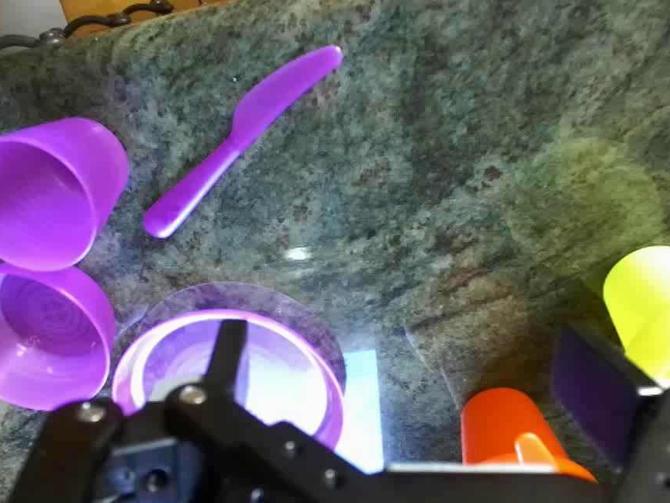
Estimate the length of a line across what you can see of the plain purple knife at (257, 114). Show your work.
Real size ~ 16.6 cm
Opposite edges: (145, 228), (324, 46)
Apparent size = sqrt((324 - 145)**2 + (228 - 46)**2) = 255 px
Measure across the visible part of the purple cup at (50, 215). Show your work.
Real size ~ 7.7 cm
Opposite edges: (27, 128), (64, 268)
Apparent size = sqrt((64 - 27)**2 + (268 - 128)**2) = 145 px
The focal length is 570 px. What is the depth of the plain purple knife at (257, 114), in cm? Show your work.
Depth = focal length * real size / apparent size = 570 * 16.6 / 255 = 37.1 cm
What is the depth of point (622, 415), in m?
0.128
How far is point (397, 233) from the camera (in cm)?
38.2
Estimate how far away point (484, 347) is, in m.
0.421
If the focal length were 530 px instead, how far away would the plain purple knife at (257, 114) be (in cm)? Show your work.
Depth = focal length * real size / apparent size = 530 * 16.6 / 255 = 34.5 cm
